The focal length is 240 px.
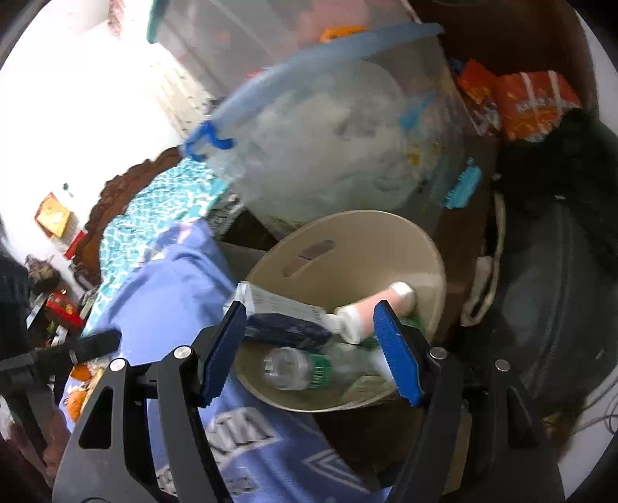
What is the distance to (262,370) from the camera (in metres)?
0.197

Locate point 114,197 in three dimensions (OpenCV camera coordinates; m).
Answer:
(-1.886, -0.499, 1.704)

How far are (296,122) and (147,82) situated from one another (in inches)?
105.68

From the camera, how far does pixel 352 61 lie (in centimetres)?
17.6

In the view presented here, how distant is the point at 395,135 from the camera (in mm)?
262

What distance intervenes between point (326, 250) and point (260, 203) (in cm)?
19.8

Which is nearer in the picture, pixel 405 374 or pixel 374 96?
pixel 405 374

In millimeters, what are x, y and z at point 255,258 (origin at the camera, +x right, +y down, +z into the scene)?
(-132, 23, 588)

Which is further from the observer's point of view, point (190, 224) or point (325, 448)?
point (190, 224)

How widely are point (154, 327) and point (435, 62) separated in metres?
0.720

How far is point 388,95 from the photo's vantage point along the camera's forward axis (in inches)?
9.42

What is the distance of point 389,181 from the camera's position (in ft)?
0.929

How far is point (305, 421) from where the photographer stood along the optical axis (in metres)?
0.160

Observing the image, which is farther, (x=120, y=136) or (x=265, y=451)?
(x=120, y=136)

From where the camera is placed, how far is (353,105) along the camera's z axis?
8.33 inches

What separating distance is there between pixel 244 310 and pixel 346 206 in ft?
0.733

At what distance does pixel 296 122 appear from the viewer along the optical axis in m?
0.224

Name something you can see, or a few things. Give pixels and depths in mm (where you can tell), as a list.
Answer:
- pink-and-white bottle [370,309]
- beige round trash bin [359,239]: 278 mm
- clear plastic bottle [293,368]
- dark blue carton [285,329]: 227 mm
- black bag [561,309]
